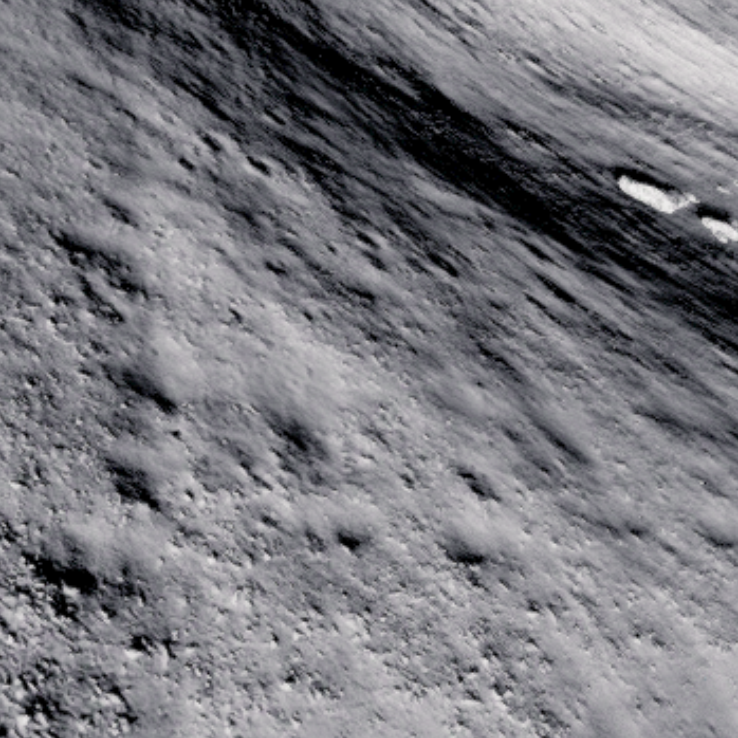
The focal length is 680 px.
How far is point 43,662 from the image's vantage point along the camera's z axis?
5.39 meters

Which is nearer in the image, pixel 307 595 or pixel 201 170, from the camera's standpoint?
pixel 307 595

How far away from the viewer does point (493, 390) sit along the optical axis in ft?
33.1

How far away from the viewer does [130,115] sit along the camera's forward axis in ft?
34.8

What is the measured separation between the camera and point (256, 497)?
7.16m

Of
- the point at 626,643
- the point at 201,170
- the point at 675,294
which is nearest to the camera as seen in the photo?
the point at 626,643

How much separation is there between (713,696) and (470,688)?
10.0ft

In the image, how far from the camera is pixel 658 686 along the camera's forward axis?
7.92 meters

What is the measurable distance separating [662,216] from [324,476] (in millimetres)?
16336

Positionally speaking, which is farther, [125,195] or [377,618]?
[125,195]

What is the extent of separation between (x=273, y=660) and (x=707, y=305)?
43.7 ft

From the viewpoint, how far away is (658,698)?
7.81 meters

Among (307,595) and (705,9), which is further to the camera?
(705,9)

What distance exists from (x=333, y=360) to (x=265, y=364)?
0.98 metres

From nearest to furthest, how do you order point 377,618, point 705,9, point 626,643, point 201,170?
point 377,618 → point 626,643 → point 201,170 → point 705,9

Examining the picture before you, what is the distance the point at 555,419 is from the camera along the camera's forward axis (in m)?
10.3

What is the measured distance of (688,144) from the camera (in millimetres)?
28368

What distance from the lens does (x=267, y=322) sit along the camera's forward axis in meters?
8.86

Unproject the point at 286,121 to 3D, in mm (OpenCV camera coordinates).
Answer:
(-1709, -5108, 13191)

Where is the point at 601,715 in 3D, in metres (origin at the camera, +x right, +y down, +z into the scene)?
(2.25, 3.32, 7.38)

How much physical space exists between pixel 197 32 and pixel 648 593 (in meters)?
13.4

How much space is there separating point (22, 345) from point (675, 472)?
29.6 ft

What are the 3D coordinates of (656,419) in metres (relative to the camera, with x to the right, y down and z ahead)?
(4.52, 0.70, 11.31)
